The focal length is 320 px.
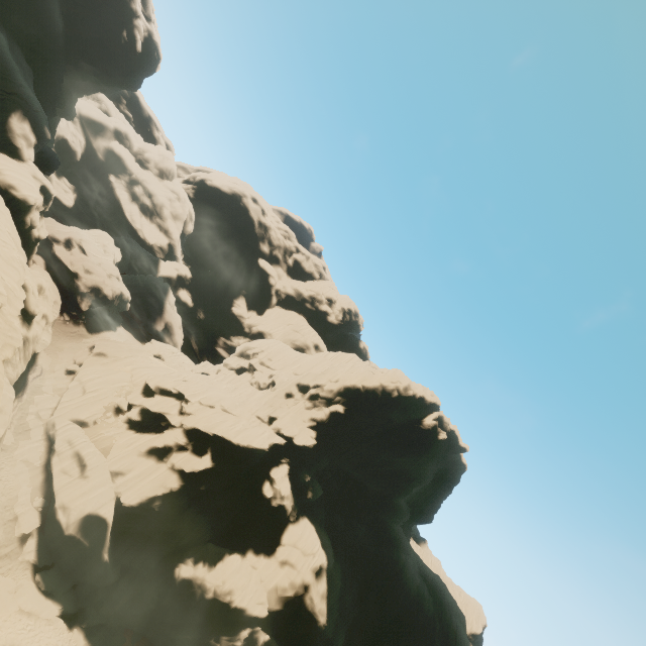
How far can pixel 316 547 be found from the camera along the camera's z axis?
36719 millimetres

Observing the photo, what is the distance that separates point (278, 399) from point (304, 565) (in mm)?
20924

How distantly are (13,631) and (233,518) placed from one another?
17.6 m

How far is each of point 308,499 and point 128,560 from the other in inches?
764

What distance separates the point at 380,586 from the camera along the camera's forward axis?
1729 inches

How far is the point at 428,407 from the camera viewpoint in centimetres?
4775

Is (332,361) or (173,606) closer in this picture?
(173,606)

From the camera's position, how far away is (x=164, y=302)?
257 ft

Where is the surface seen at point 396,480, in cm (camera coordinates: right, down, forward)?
(1080, 2331, 4766)

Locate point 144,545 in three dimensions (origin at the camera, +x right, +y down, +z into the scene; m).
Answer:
(-17.15, 21.43, 31.09)

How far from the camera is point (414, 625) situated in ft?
143

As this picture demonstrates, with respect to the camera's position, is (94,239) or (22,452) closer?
(22,452)

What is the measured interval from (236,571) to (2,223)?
36.4m

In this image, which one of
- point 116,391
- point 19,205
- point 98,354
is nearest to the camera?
point 19,205

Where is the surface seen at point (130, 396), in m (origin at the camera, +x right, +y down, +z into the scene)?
(-24.41, 9.29, 41.00)

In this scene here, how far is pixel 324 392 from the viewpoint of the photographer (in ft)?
156

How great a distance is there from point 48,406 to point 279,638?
34.8m

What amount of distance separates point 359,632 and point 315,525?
603 inches

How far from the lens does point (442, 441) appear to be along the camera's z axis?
4678 cm

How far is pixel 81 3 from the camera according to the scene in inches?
1694

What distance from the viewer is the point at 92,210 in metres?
71.9

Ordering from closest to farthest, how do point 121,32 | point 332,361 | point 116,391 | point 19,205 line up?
1. point 19,205
2. point 116,391
3. point 121,32
4. point 332,361
